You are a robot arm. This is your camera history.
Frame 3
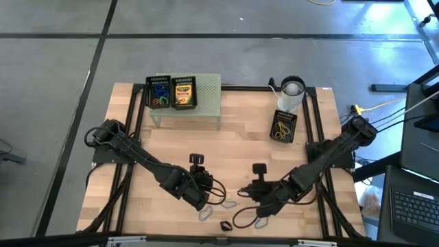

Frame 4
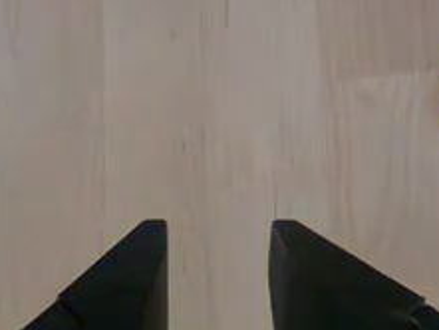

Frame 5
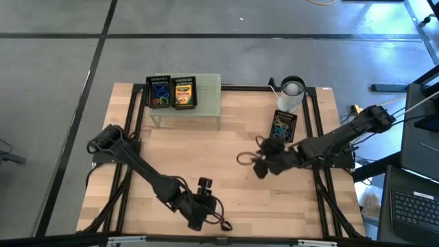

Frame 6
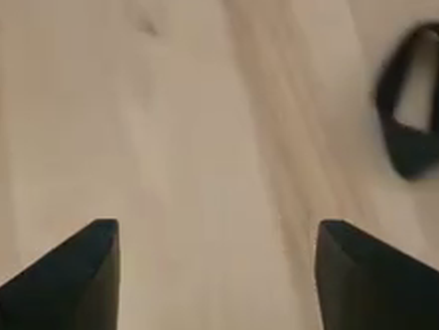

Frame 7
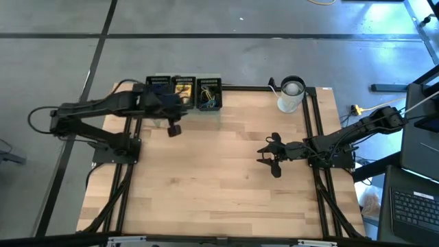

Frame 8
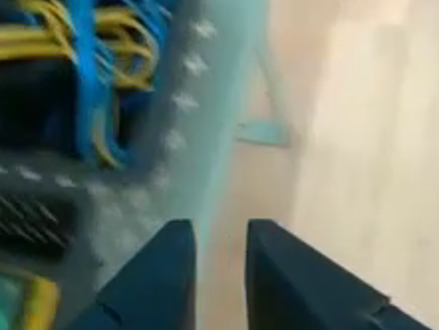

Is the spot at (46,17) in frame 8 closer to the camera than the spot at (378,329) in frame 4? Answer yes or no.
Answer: No.
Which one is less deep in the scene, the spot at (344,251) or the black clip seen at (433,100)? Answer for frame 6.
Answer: spot at (344,251)
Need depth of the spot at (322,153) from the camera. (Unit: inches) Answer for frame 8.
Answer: 15
